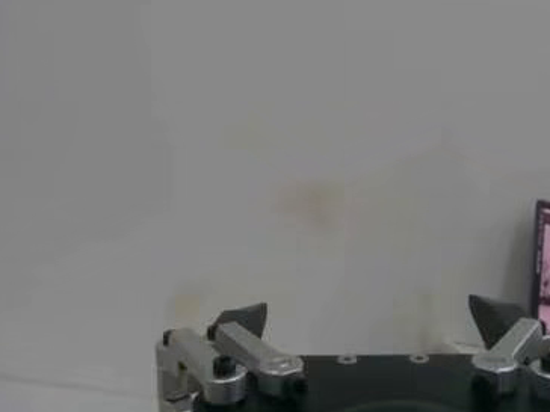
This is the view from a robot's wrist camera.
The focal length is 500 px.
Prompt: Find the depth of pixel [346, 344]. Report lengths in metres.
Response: About 0.782 m.

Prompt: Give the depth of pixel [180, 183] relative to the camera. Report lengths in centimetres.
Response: Roughly 74.1 cm.

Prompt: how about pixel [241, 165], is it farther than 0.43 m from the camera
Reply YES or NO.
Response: YES

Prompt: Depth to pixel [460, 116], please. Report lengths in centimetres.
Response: Depth: 77.1 cm.

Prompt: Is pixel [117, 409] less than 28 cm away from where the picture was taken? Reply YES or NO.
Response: NO

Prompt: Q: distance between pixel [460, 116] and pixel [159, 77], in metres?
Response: Just about 0.461 m.

